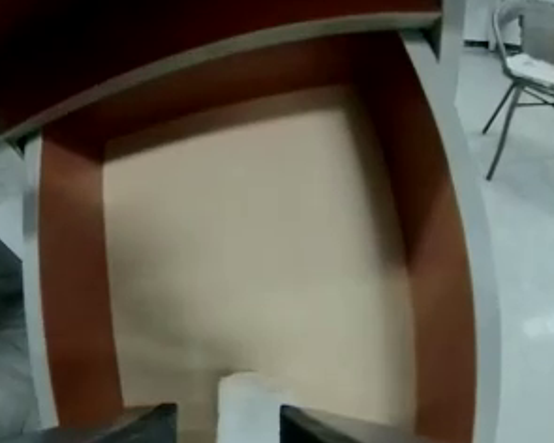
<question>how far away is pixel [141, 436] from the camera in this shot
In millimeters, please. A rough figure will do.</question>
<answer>62 millimetres, roughly.</answer>
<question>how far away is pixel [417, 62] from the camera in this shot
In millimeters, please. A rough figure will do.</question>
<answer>124 millimetres, roughly.</answer>
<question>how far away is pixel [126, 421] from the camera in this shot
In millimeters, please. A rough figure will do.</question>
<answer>64 millimetres, roughly.</answer>
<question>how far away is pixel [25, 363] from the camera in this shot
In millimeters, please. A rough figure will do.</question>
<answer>441 millimetres, roughly.</answer>
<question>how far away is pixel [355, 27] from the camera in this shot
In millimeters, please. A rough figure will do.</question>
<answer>117 millimetres, roughly.</answer>
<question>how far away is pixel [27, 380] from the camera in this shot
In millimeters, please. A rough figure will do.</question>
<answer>425 millimetres, roughly.</answer>
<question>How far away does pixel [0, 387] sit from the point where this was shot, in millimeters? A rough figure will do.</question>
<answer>Maybe 367 millimetres.</answer>
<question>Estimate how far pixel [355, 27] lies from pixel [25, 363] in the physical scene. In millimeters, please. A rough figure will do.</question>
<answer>Estimated: 805 millimetres.</answer>
